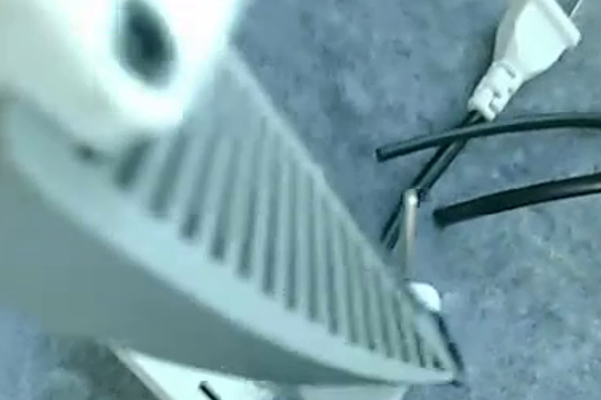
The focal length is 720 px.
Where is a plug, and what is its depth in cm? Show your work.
Pixel: (537, 31)
Endpoints: (501, 17), (546, 68)
Size in the image = sqrt((546 - 501)**2 + (68 - 17)**2) = 68 px
Physical size ~ 1.9 cm
Distance = focal length * physical size / size in the image = 720 * 1.9 / 68 = 20.1 cm
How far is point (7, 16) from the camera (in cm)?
4.5
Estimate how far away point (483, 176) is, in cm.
20.4
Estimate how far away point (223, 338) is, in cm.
7.0
